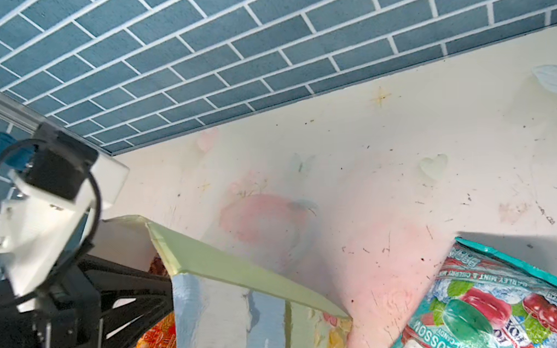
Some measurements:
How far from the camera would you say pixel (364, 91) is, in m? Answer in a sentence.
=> Pixel (364, 91) has a depth from the camera of 0.559 m.
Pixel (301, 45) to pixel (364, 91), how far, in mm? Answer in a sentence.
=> A straight line from pixel (301, 45) to pixel (364, 91) would be 113 mm long.
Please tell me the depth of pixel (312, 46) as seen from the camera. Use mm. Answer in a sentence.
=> Pixel (312, 46) appears at a camera distance of 554 mm.
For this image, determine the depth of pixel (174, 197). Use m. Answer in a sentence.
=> Along the camera's viewing axis, pixel (174, 197) is 0.699 m out.
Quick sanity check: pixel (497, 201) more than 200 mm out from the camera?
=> yes
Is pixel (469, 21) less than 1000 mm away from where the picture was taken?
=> yes
